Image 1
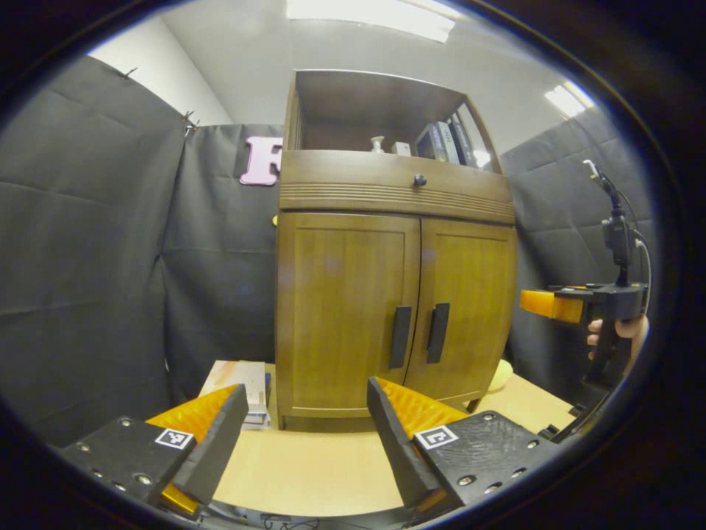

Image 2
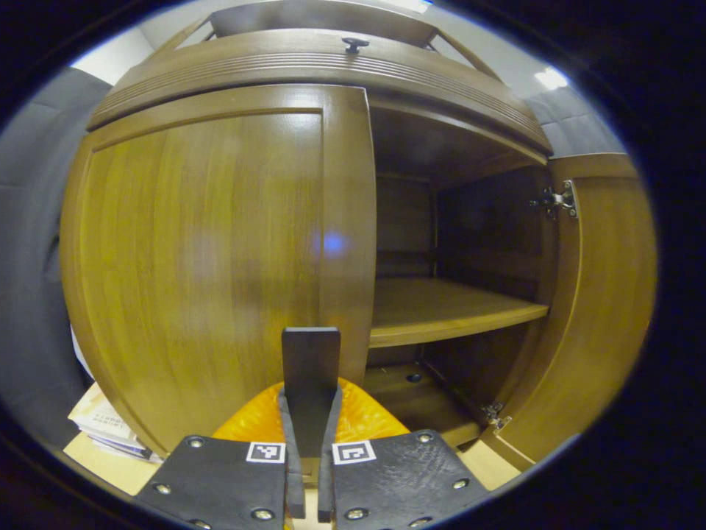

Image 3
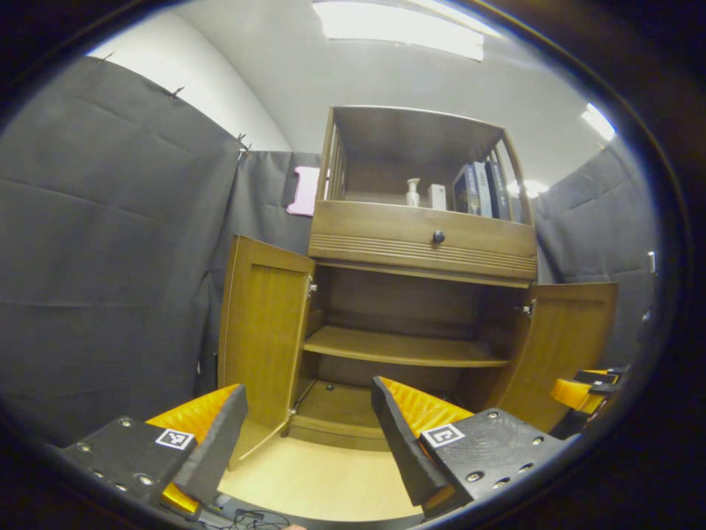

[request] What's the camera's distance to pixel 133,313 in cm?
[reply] 57.8
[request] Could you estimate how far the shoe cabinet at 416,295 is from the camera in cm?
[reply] 89.0
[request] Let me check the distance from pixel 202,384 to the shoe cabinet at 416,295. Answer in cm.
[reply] 118.1
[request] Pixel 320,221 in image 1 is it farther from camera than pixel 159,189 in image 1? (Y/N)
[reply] N
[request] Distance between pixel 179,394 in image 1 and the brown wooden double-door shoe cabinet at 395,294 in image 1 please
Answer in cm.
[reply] 141.5
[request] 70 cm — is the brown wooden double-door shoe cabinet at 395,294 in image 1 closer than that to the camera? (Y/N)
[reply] Y
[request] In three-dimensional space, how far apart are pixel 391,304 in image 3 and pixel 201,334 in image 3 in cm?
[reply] 90.5
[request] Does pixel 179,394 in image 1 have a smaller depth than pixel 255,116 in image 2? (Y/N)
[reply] N
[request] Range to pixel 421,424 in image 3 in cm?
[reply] 8.4
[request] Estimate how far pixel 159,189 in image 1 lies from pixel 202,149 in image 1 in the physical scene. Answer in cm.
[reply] 39.8
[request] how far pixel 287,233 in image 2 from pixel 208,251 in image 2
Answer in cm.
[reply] 5.3
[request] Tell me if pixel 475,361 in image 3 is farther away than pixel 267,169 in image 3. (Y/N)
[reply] N
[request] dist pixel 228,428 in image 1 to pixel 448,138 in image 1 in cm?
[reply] 96.0
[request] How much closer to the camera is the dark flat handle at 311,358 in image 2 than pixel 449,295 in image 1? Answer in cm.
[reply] 37.2
